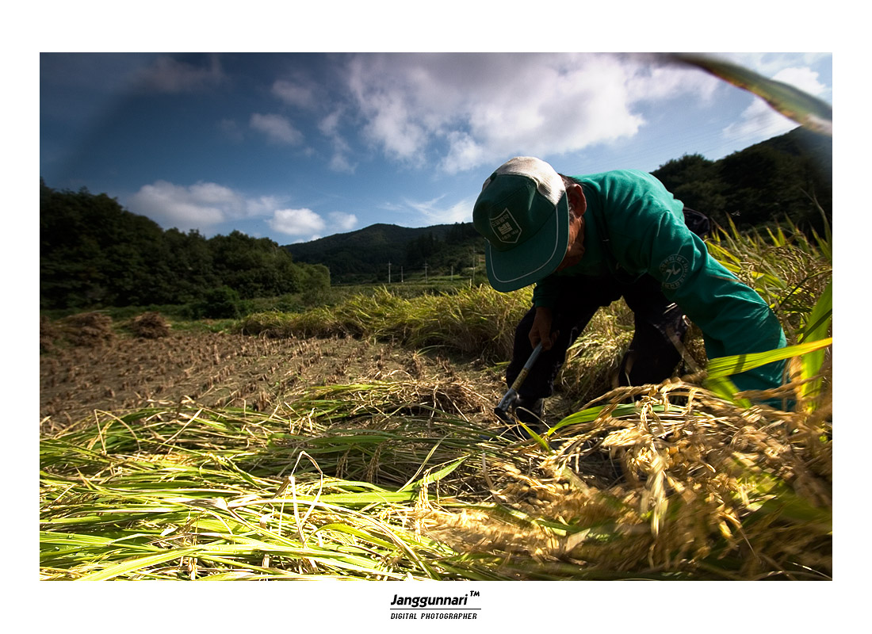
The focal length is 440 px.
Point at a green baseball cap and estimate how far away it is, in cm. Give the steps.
Location: (523, 223)
Opposite edges: (516, 288), (526, 156)
Size in the image = √((526 − 516)² + (288 − 156)²) = 132 px
Real size ≈ 26.0 cm
Distance from the camera = focal length × real size ÷ size in the image = 440 × 26.0 ÷ 132 = 86.7 cm
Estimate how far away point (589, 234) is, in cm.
92.6
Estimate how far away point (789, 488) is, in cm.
50.1
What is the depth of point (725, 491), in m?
0.50
